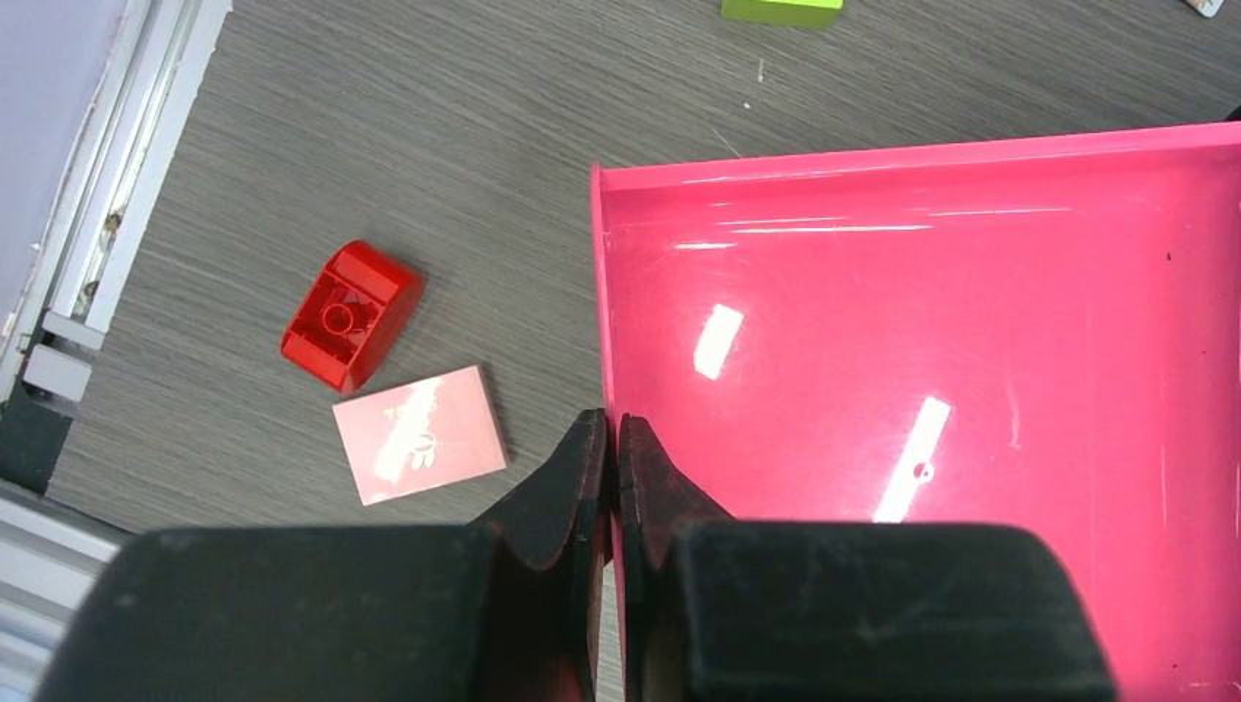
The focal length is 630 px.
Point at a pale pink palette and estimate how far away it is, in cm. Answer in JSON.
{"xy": [420, 435], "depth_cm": 30.2}
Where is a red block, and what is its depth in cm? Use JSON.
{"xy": [363, 296], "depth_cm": 26.6}
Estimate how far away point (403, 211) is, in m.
0.304
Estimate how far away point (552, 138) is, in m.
0.301
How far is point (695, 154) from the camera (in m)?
0.302
